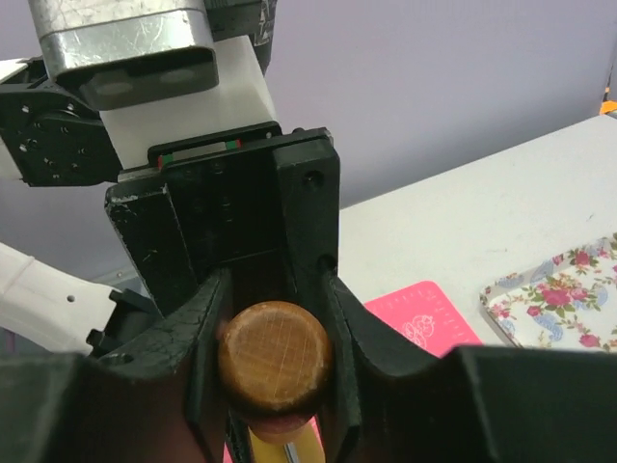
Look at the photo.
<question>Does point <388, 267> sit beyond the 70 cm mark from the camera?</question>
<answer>no</answer>
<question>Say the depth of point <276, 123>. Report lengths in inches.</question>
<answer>6.1 in</answer>
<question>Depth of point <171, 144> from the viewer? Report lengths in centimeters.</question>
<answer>14.9 cm</answer>
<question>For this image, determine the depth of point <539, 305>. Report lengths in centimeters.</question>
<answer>45.6 cm</answer>
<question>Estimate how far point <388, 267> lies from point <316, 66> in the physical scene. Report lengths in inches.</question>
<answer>11.6 in</answer>
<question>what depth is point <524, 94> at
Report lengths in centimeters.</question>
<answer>70.0 cm</answer>
